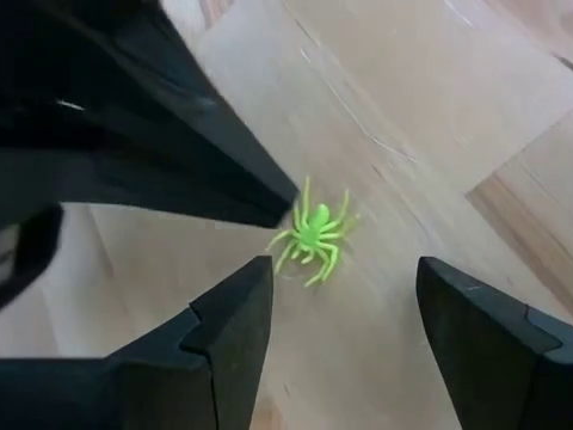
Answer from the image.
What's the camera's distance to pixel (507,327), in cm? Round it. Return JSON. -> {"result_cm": 7}
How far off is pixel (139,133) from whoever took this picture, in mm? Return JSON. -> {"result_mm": 95}
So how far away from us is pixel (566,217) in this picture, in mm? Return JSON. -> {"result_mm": 94}
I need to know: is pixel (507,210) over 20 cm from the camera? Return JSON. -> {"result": false}
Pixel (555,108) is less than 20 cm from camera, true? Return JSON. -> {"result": true}
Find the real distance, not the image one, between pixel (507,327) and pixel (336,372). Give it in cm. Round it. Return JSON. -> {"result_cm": 6}
